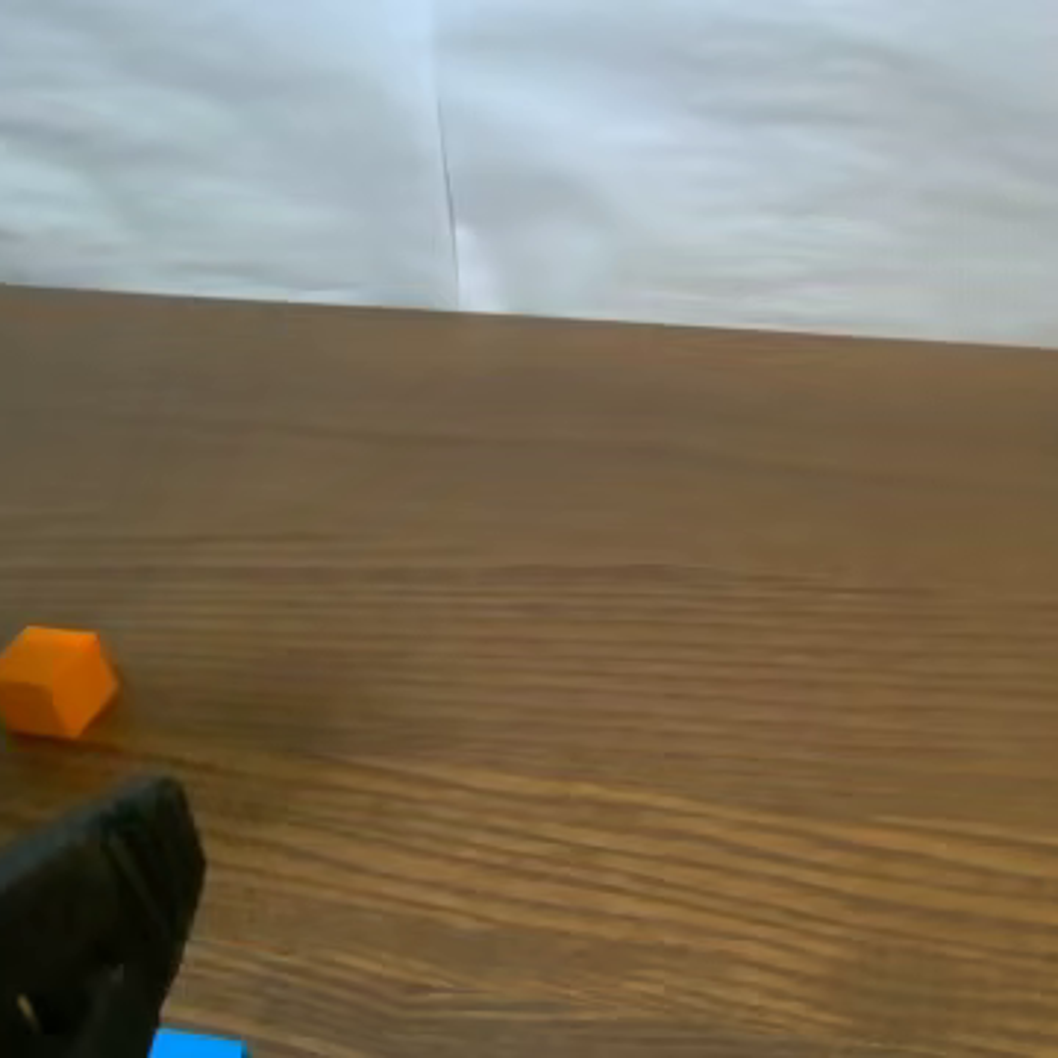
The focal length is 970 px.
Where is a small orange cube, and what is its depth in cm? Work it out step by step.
Pixel: (48, 680)
Edge pixels: (7, 727), (96, 638)
Size in pixels = √((96 - 7)² + (727 - 638)²) = 126 px
Actual size ≈ 4.1 cm
Depth = focal length · actual size / size in pixels = 970 · 4.1 / 126 = 31.6 cm
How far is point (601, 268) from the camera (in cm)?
61.7
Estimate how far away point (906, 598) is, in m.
0.397
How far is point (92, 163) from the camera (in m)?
0.629
